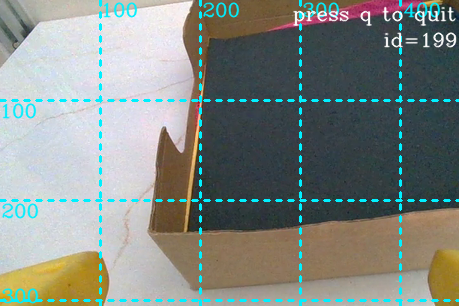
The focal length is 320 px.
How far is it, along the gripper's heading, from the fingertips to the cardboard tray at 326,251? 26 millimetres
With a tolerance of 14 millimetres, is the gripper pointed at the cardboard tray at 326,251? No
